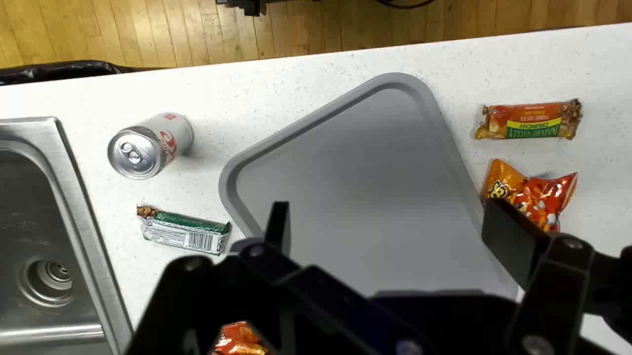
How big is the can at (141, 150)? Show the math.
Actual span ≈ 10.6 cm
Opposite edges: (111, 163), (192, 129)
Apparent span = √((192 − 111)² + (163 − 129)²) = 88 px
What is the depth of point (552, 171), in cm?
49.1
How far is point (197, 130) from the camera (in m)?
0.471
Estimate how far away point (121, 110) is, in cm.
46.1
